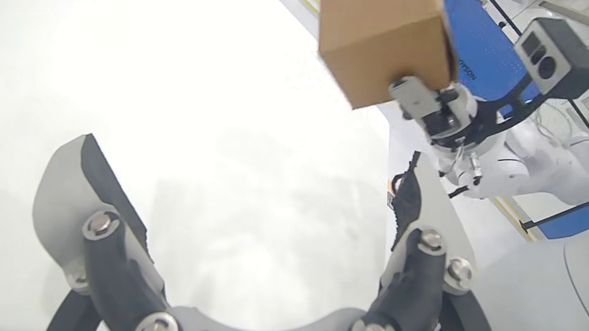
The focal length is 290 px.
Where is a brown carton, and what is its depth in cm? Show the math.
Pixel: (383, 19)
Edge pixels: (318, 42), (443, 12)
Span in pixels = sqrt((443 - 318)^2 + (42 - 12)^2) = 129 px
Physical span: about 8.3 cm
Distance = focal length * physical span / span in pixels = 290 * 8.3 / 129 = 18.7 cm
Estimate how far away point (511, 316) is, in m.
0.39
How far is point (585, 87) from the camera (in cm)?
20.6
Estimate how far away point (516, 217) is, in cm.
324.0
